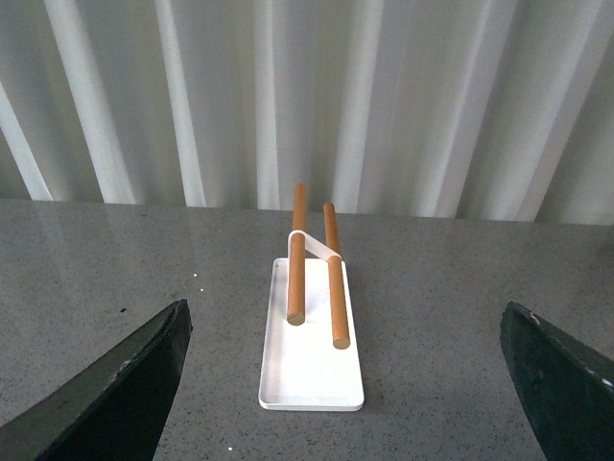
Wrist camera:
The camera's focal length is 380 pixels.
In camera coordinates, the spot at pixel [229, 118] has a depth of 67.0 cm.
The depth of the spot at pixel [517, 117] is 65.9 cm.
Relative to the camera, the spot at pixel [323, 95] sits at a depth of 63.6 cm.
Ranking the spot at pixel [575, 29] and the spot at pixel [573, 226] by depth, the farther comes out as the spot at pixel [573, 226].
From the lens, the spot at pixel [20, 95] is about 61.9 cm away.
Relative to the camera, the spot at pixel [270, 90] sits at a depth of 60.2 cm.
